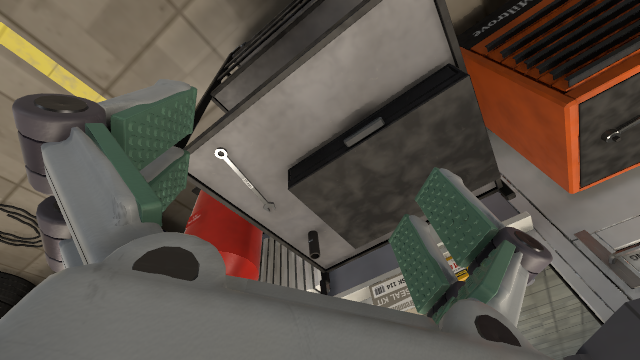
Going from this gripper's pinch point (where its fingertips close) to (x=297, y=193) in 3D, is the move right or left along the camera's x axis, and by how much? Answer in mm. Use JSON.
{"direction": "left", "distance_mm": 42}

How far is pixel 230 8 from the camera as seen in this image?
119.8cm

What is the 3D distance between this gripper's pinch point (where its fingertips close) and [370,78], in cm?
40.3

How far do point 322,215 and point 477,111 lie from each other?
1.200 ft

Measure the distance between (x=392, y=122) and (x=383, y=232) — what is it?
12.09 inches

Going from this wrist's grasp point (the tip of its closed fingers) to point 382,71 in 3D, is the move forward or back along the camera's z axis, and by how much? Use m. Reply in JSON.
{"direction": "forward", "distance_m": 0.340}

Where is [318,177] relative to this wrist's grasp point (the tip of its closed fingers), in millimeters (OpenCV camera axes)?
(2, -3, 393)

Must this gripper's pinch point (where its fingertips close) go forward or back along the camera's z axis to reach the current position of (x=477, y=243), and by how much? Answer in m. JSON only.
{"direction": "back", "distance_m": 0.037}

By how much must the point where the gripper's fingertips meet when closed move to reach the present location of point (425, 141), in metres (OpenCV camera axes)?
(0.205, -0.071, 0.364)

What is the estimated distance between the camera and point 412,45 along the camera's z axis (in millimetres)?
446

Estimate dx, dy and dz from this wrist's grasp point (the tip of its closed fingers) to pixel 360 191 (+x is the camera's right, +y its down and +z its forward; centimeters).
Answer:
(9.2, 2.6, 42.9)

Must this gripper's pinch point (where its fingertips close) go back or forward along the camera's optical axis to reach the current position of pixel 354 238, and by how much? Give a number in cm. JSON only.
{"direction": "forward", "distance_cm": 53.1}

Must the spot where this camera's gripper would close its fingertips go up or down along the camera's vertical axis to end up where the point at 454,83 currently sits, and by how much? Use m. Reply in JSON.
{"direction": "up", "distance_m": 0.157}

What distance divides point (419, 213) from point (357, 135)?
0.912 feet

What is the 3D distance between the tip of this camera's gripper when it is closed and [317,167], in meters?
0.388

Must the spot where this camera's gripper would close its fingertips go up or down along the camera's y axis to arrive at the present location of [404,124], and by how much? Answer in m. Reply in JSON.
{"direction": "up", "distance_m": 0.097}

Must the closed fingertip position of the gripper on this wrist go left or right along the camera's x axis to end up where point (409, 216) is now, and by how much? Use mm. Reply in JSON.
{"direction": "right", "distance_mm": 53}

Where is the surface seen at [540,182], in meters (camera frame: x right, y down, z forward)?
(0.996, 0.011, 1.175)

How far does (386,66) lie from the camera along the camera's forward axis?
18.26 inches

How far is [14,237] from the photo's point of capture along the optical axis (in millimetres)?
1932
